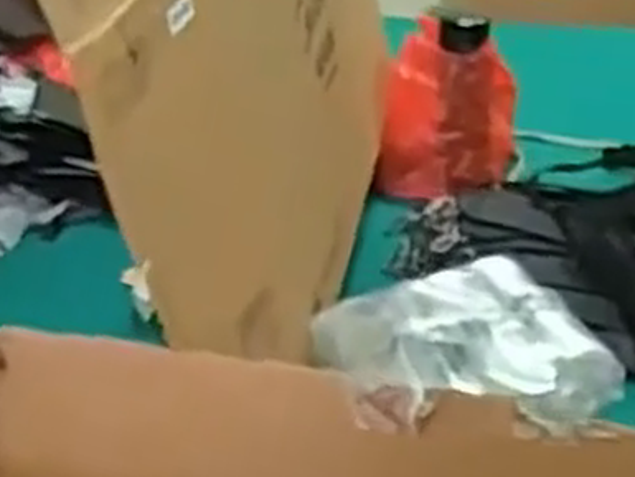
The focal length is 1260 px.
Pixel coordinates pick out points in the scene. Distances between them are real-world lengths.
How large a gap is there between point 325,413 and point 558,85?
1546 mm

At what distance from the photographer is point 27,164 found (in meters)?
1.579

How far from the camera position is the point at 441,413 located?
944 mm

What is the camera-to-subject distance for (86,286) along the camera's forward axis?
4.901 ft

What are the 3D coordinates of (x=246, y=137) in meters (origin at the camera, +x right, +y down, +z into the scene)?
(-0.064, -0.090, 1.129)

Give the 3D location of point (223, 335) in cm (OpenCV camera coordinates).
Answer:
(-8.2, 8.4, 110.0)

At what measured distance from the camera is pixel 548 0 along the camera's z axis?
247.1 cm

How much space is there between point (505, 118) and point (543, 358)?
520 mm

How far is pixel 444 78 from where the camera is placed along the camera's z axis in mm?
1496

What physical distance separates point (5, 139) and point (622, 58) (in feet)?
4.339

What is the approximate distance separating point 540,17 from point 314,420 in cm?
154.7

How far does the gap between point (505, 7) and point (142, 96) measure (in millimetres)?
1671

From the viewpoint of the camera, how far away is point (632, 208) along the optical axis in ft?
4.449

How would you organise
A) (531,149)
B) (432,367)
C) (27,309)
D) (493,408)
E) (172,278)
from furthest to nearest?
(531,149) → (27,309) → (432,367) → (172,278) → (493,408)

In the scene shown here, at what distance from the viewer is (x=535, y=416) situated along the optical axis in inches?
36.40

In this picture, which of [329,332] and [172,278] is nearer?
[172,278]

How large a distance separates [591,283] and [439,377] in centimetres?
30.0

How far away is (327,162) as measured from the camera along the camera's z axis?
1316 mm

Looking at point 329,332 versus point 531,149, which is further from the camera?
point 531,149

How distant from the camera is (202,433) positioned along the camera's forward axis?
1.142 metres

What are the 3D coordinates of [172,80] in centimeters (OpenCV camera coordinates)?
(-11.4, -12.4, 98.5)

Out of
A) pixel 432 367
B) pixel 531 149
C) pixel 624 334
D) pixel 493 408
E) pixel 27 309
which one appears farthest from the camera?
pixel 531 149
